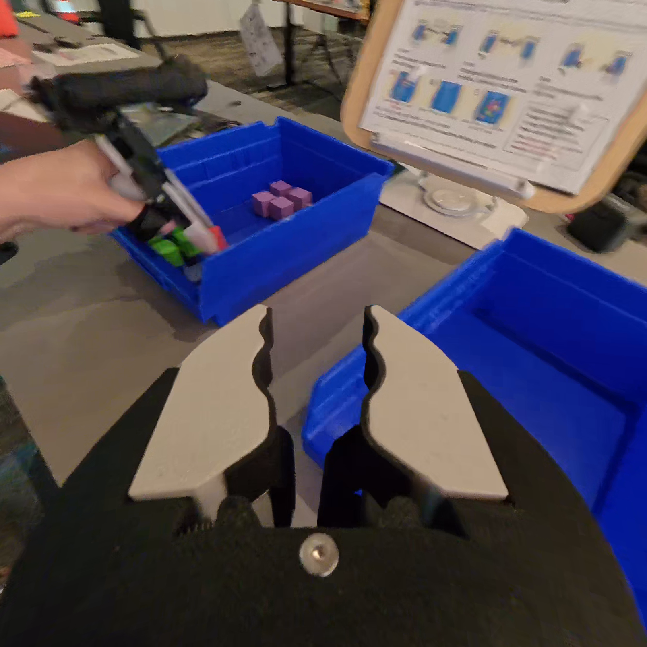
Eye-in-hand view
Question: Measure the straight-line distance from the spot at pixel column 335, row 164 to the spot at pixel column 52, row 345. Use inches. Leave out the unit.
Answer: 16.0

Question: How far away from the viewer does the spot at pixel column 452, row 184 sit (inches)? Leave out the unit.
Answer: 23.5

Question: From the camera's point of view, is the spot at pixel column 633, row 521 more than 5 inches away?
Answer: yes

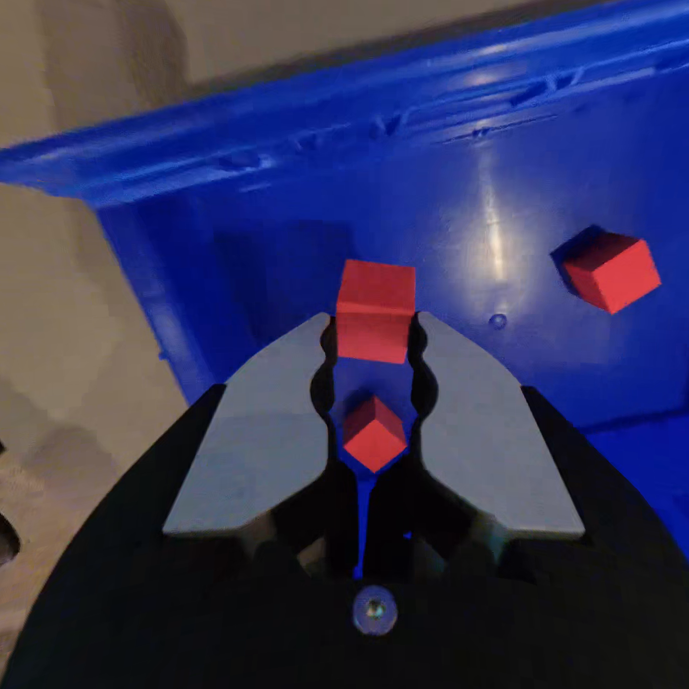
Question: Measure the straight-line distance from the spot at pixel column 343, row 184 to the spot at pixel column 333, row 552. Use inches. Leave out the unit.
Answer: 7.7

Question: How far away from the viewer does the spot at pixel column 670, row 223 sit (inches)? Leave out the unit.
Answer: 7.1

Question: From the camera's point of view, is the spot at pixel column 606, row 163 more than 20 inches away?
Answer: no

